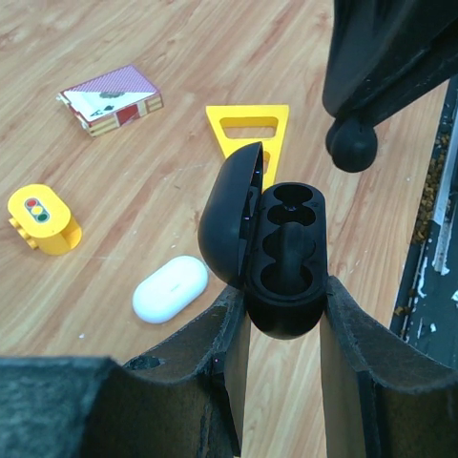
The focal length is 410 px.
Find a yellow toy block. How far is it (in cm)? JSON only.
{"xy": [43, 221], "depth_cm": 35.0}
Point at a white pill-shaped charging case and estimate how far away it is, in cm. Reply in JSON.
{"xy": [172, 286], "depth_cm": 33.8}
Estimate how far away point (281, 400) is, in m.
0.322
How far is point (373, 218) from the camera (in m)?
0.425
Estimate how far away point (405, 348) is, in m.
0.085
